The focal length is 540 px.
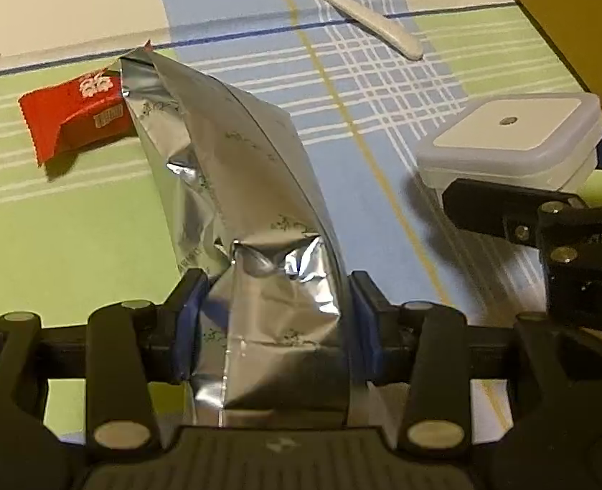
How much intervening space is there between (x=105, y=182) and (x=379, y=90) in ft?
0.467

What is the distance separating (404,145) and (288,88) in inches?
2.47

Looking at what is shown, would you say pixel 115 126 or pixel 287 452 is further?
pixel 115 126

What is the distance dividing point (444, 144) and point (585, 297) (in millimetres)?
95

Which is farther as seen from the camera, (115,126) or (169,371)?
(115,126)

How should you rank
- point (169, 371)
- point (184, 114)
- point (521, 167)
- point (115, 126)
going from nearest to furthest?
point (169, 371), point (184, 114), point (521, 167), point (115, 126)

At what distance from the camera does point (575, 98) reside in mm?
186

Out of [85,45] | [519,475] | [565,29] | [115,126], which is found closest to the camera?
[519,475]

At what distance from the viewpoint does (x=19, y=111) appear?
0.215 meters

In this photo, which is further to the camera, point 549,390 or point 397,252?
point 397,252

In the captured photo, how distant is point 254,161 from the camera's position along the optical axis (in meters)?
0.130

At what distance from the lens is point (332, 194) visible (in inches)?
9.04

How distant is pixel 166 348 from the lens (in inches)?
3.88

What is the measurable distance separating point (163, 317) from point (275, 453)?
0.168 ft

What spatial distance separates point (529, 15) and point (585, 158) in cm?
20.3

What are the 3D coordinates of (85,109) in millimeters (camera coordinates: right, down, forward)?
(-87, -52, 199)

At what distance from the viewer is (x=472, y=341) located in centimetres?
9.7

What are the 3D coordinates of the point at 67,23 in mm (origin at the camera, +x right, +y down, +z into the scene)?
(-122, -111, 241)

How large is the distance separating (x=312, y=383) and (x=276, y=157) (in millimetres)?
59

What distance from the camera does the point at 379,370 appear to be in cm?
10.6

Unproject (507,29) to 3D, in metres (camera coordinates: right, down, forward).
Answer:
(0.137, -0.135, 0.311)

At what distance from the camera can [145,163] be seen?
0.217 meters

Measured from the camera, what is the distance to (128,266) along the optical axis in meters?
0.197
